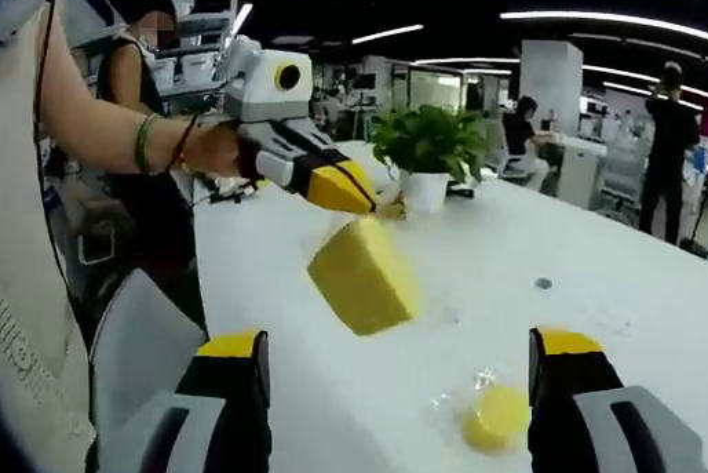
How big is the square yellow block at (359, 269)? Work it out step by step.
Actual size ≈ 8.7 cm
Edges: (337, 230), (391, 327)
Size in pixels = √((391 - 337)² + (327 - 230)²) = 111 px
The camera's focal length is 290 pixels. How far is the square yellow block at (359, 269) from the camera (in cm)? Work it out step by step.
Depth = focal length · actual size / size in pixels = 290 · 8.7 / 111 = 22.7 cm
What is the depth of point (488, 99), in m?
5.700
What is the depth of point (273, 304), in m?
0.471
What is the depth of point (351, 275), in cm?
22.2
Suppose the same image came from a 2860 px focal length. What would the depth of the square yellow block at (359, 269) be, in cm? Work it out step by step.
Depth = focal length · actual size / size in pixels = 2860 · 8.7 / 111 = 224.2 cm
